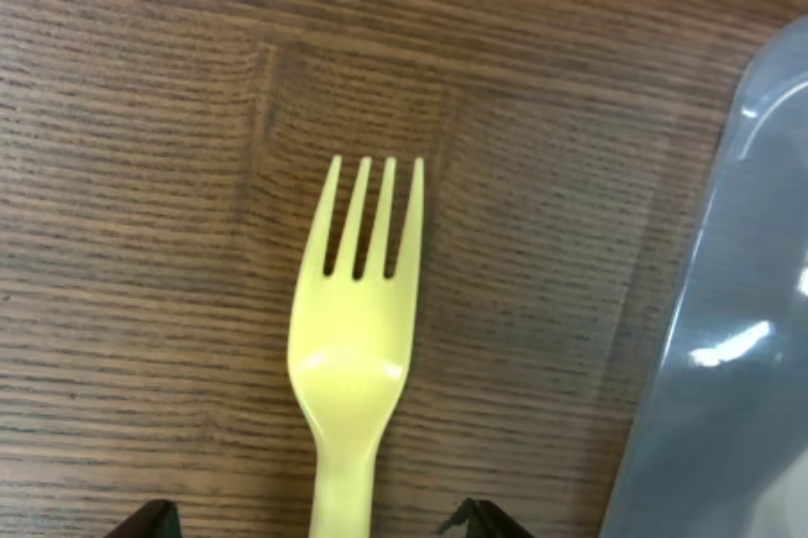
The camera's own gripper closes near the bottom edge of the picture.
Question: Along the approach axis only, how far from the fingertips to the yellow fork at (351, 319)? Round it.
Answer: About 3 centimeters

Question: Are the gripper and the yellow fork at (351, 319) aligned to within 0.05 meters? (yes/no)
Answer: Yes

